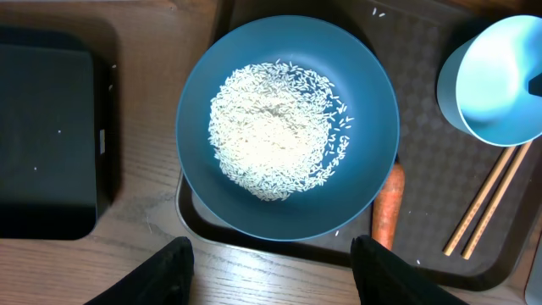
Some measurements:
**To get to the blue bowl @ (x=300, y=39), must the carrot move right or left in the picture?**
Left.

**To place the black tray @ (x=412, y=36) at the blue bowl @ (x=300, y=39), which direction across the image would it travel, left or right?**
Left.

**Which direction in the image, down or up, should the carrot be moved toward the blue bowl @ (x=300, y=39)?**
Up.

